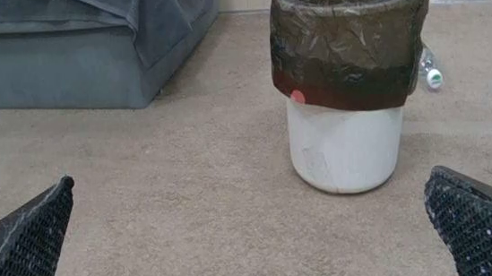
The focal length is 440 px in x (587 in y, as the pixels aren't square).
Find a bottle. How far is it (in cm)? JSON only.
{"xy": [429, 71], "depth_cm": 102.2}
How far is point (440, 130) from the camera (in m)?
0.88
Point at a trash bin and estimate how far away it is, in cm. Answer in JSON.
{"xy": [346, 21], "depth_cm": 63.0}
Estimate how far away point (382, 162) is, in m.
0.75
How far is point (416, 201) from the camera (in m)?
0.72
